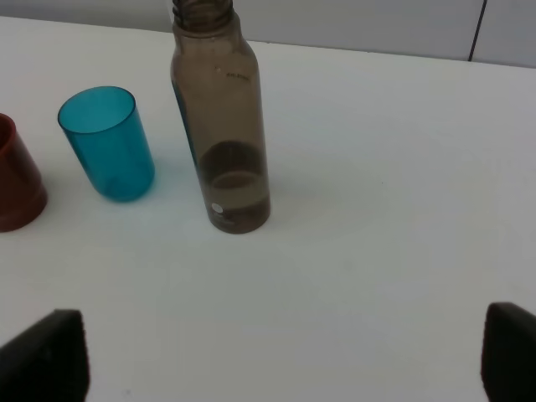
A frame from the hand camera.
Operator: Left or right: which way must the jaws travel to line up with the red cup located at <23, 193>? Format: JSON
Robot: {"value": "left"}
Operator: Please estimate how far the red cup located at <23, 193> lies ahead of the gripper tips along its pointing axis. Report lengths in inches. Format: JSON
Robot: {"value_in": 13.1}
